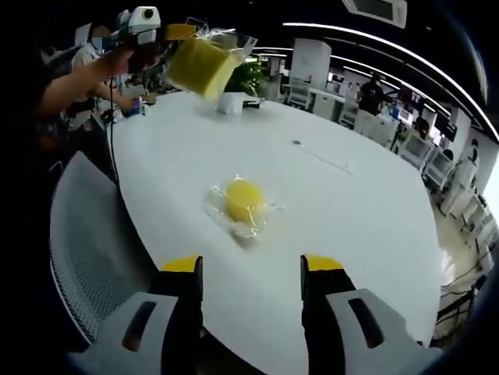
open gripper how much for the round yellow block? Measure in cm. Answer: 7.3
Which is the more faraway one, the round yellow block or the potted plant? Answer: potted plant
